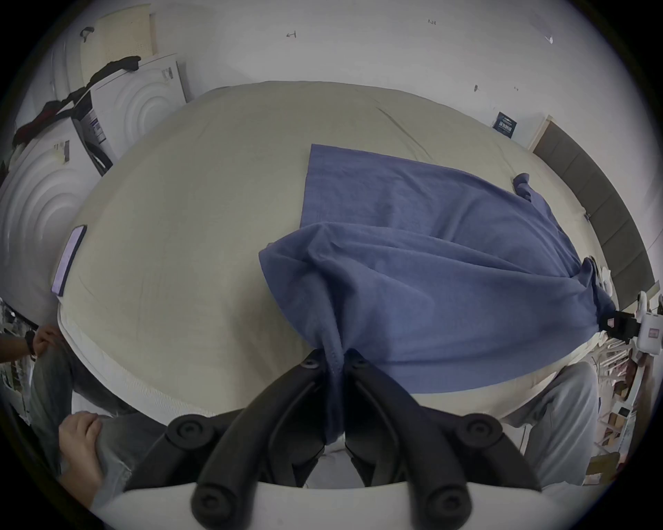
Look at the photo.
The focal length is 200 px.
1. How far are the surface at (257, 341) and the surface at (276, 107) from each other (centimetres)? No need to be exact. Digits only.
53
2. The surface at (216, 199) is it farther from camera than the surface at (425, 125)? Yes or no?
no
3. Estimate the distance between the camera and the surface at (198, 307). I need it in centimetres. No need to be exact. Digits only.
15
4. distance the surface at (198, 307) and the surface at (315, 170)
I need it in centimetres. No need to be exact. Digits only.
22
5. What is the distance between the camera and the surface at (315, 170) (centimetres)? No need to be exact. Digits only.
25
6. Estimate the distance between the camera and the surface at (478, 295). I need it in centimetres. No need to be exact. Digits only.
17
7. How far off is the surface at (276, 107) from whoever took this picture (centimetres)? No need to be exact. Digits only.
38
